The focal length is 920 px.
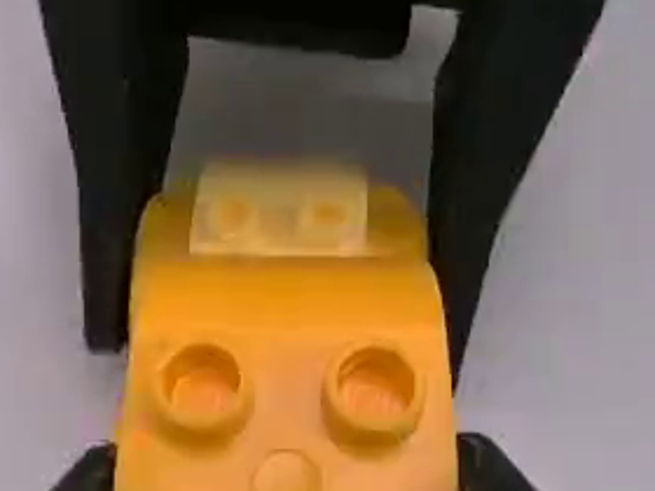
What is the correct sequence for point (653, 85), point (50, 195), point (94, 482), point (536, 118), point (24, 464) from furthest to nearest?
point (653, 85), point (50, 195), point (24, 464), point (536, 118), point (94, 482)

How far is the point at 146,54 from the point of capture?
0.16 meters

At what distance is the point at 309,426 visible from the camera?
0.291 feet

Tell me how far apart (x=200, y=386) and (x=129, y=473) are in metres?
0.01

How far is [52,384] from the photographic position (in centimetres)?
18.9

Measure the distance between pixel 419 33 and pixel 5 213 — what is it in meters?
0.12

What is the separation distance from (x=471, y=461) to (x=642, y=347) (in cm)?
12.3

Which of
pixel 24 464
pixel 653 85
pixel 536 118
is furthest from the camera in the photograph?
pixel 653 85

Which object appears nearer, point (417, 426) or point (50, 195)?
point (417, 426)

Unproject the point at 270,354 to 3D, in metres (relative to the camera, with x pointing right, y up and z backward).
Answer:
(-0.006, -0.011, -0.092)

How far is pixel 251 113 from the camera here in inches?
8.88

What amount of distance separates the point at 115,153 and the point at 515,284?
0.309 feet

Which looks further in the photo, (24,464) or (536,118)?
(24,464)

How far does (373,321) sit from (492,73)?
7.1cm

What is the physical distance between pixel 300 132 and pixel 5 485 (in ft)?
0.34

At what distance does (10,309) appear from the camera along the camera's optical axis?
197mm

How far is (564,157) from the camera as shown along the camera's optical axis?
0.730ft

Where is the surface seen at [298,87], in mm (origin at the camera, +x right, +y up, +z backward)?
(-8, 40, -230)

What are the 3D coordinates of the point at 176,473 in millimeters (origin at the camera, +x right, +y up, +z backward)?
(-14, -21, -86)

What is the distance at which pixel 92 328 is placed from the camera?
172 mm

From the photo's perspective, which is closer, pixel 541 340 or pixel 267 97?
pixel 541 340

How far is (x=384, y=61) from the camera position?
0.23m

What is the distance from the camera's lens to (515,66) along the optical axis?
15.1cm
